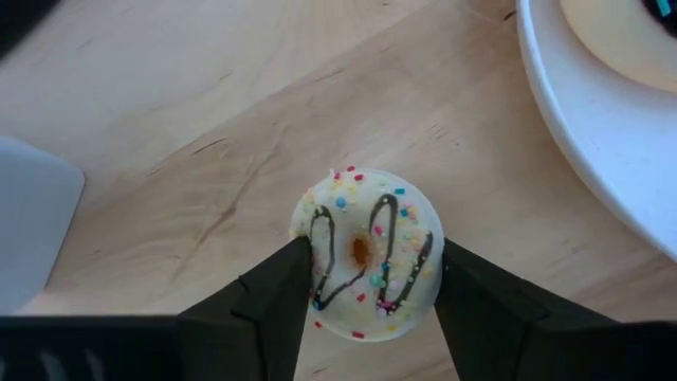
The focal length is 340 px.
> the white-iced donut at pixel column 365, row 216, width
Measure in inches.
Just about 1.4 inches.
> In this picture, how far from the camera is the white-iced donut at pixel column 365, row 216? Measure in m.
It's about 0.093 meters away.
